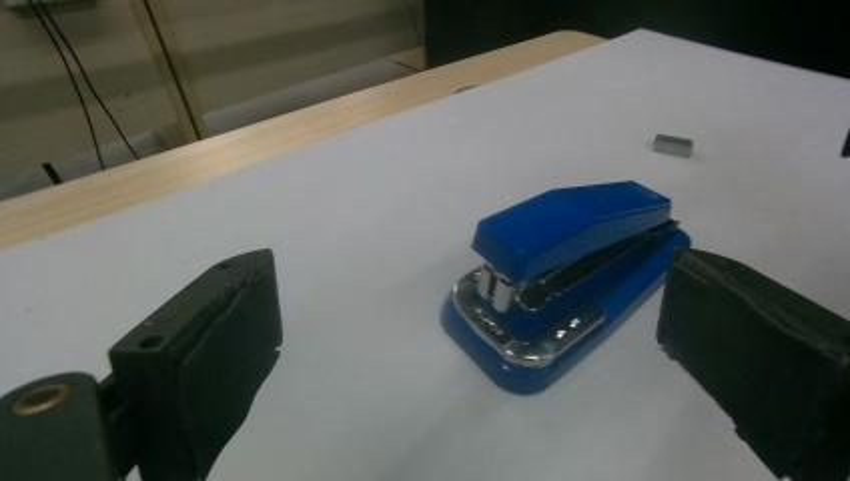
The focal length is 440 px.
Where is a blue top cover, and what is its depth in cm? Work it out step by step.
Pixel: (570, 221)
Endpoints: (556, 189), (583, 252)
Span in pixels = sqrt((583 - 556)^2 + (252 - 189)^2) = 69 px
Real span ≈ 2.7 cm
Distance from the camera = focal length * real span / span in pixels = 440 * 2.7 / 69 = 17.2 cm
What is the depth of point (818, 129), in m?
0.327
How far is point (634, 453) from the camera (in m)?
0.153
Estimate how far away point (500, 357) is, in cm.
17.0
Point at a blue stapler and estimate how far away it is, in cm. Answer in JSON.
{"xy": [576, 247], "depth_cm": 16.4}
